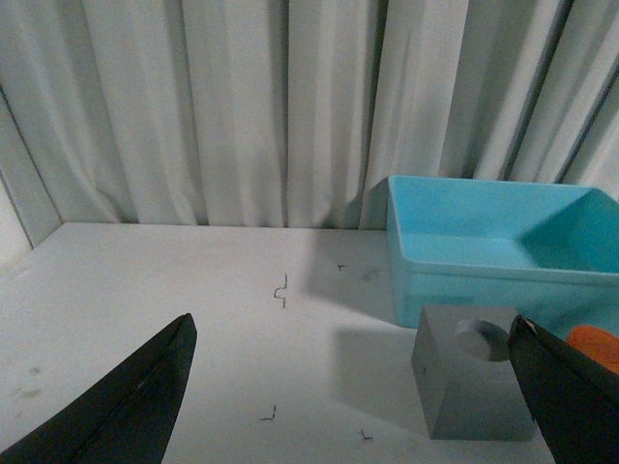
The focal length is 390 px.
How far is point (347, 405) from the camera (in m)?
0.37
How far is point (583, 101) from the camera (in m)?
0.51
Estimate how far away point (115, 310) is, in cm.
48.3
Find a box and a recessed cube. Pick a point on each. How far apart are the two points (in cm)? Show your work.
Box: at (525, 246), depth ≈ 61.6 cm
Recessed cube: at (467, 384), depth ≈ 30.2 cm
Difference in the image plane ≈ 24.5 cm
Depth difference = 61.6 - 30.2 = 31.4 cm
Straight-line distance = √(difference in the image plane² + depth difference²) = √(24.5² + 31.4²) = 39.8 cm
